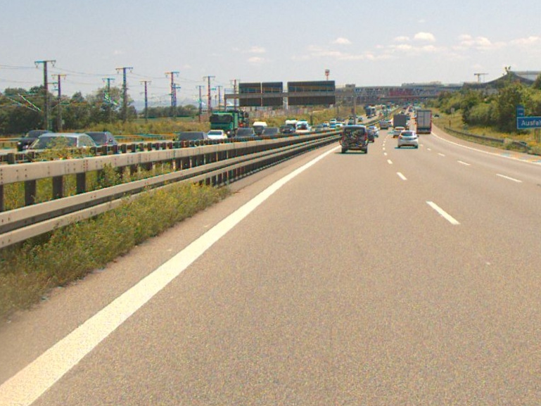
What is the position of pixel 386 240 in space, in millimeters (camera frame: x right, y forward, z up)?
(1670, 16330, -524)

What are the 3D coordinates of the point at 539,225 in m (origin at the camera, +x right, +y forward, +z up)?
(4.60, 19.24, -0.37)

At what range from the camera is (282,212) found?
21.8m

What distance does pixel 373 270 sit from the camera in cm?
1273

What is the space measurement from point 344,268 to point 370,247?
2496 mm

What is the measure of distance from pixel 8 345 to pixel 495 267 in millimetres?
6602

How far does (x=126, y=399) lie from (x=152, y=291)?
4388 millimetres

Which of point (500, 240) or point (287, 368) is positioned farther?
point (500, 240)

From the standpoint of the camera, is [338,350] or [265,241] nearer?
[338,350]

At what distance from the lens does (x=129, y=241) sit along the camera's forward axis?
14434 millimetres

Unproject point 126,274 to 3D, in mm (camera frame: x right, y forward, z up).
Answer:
(-1523, 12348, -719)

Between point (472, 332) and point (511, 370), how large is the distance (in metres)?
1.46

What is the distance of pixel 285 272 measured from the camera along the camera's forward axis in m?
12.7

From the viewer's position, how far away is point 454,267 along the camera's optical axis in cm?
1320

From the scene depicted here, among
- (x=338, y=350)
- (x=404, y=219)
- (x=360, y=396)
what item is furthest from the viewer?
(x=404, y=219)

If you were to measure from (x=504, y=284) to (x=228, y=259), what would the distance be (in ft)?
12.3

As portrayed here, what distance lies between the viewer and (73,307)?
33.2 ft

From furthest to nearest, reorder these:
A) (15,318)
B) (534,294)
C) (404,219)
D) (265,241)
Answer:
(404,219) → (265,241) → (534,294) → (15,318)

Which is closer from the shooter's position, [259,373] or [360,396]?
[360,396]

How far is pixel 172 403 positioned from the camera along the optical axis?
6.58 m

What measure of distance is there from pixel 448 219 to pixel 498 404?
13.7m

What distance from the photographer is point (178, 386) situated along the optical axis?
699cm

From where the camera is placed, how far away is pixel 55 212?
13.1 m
